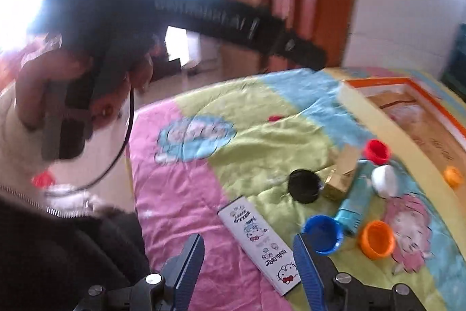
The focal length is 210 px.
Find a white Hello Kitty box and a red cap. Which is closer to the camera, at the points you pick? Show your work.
White Hello Kitty box: pixel (261, 245), depth: about 14.0 cm
Red cap: pixel (376, 151), depth: about 20.4 cm
Compare the depths: 14.0 < 20.4
Closer to the camera: white Hello Kitty box
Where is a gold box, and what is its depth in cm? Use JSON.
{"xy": [341, 177], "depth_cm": 16.8}
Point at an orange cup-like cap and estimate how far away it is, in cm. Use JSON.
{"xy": [377, 239], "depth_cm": 14.7}
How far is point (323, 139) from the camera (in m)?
0.214
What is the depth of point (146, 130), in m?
0.222
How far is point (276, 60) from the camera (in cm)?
41.7
